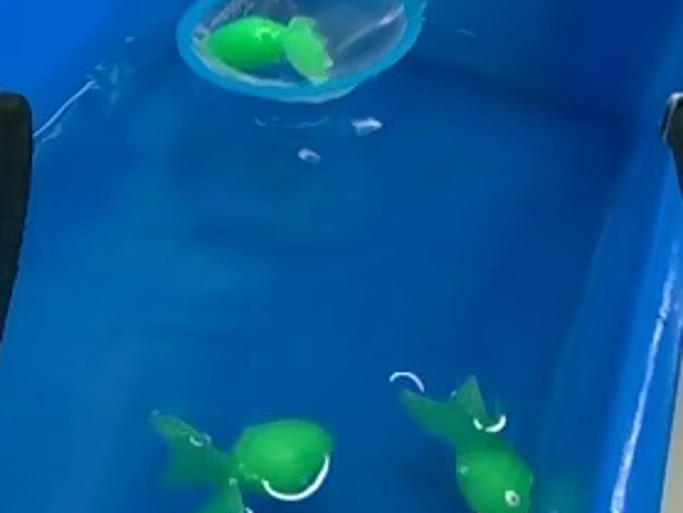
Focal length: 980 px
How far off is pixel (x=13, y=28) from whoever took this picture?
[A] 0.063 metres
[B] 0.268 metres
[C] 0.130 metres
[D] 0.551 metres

[B] 0.268 metres

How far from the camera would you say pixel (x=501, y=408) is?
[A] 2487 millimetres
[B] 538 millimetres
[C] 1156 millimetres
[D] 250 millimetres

[D] 250 millimetres

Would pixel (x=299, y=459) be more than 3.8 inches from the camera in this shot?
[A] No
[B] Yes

[B] Yes

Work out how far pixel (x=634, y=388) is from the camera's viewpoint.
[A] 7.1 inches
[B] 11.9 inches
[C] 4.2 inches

[A] 7.1 inches

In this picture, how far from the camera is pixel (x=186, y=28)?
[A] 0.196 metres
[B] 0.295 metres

[B] 0.295 metres

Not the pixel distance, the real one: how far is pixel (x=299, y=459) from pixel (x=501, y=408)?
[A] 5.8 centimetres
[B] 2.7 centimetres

[A] 5.8 centimetres

